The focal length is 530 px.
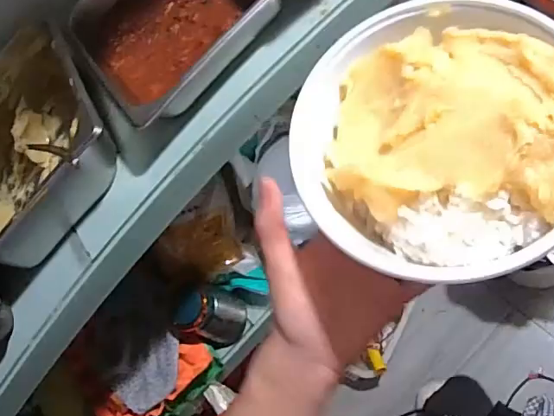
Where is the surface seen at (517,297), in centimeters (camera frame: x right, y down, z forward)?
(64.4, 26.0, 133.9)

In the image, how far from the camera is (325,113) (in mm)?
298

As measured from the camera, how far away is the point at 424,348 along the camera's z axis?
1465mm

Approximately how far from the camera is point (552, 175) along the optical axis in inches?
9.03

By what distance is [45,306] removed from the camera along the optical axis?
2.094ft

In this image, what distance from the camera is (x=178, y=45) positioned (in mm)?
656

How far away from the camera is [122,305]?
98.6 centimetres

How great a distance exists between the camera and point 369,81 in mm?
300

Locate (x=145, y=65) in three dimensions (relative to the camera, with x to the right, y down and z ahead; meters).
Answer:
(-0.179, -0.175, 0.666)

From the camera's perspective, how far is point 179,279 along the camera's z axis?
978 mm

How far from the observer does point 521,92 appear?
0.24 metres

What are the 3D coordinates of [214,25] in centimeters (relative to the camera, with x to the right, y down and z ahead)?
(-8.7, -22.3, 64.4)
